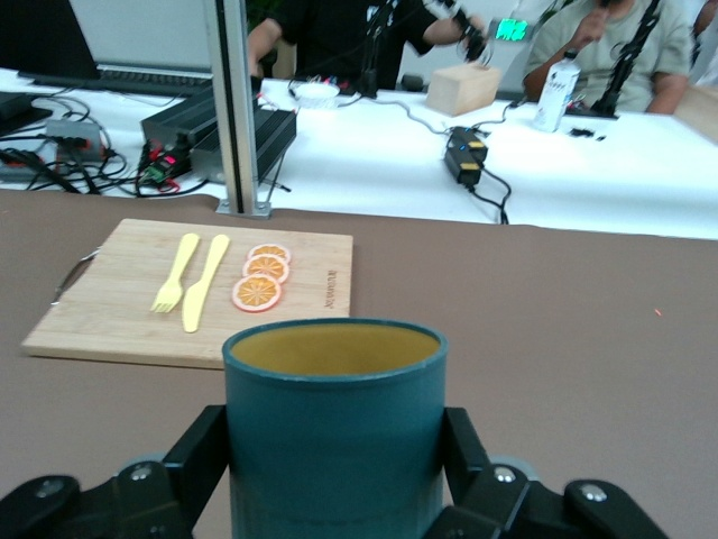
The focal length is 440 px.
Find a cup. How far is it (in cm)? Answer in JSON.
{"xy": [334, 399], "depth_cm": 11.6}
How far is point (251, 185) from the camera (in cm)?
63.9
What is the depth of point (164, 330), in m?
0.46
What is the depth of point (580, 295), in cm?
59.2
